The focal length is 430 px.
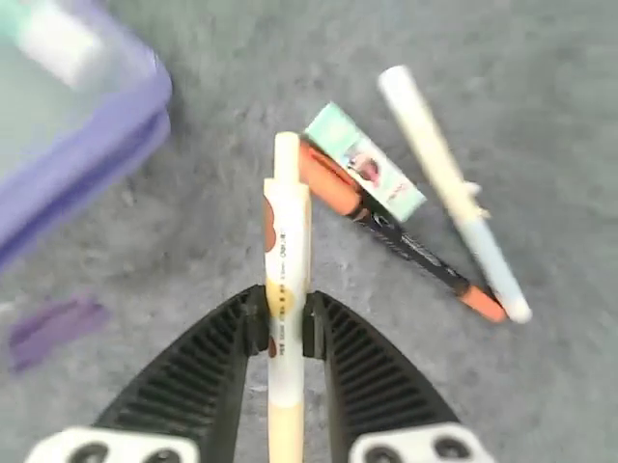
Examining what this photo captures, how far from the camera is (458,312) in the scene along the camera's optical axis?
226 mm

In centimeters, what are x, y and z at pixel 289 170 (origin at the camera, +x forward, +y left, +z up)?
(13.3, 0.9, 1.9)

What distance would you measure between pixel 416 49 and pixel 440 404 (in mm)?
157

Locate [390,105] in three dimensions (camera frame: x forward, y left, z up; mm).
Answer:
(197, -33, 57)

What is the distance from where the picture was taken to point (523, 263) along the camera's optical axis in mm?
224

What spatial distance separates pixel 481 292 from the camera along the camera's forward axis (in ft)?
0.721

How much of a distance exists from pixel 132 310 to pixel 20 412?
76mm

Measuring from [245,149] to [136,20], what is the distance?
0.066 metres

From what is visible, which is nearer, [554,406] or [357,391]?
[357,391]

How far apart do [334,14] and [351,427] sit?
164 millimetres

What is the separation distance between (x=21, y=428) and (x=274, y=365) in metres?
0.160

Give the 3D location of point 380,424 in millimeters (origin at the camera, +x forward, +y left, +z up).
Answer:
(82, -12, -36)

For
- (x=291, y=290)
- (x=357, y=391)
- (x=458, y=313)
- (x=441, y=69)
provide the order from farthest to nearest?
(x=458, y=313), (x=441, y=69), (x=291, y=290), (x=357, y=391)

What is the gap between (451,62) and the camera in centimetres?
19.5

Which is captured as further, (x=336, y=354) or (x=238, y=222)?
(x=238, y=222)

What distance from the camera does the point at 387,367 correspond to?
98 mm

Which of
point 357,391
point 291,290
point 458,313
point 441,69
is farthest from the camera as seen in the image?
point 458,313

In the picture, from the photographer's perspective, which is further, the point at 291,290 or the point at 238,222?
the point at 238,222

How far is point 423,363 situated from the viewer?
231 millimetres

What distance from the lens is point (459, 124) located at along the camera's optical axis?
203mm

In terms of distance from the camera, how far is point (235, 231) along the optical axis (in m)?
0.203

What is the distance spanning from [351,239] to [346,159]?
4.2cm

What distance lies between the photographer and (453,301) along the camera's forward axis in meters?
0.225
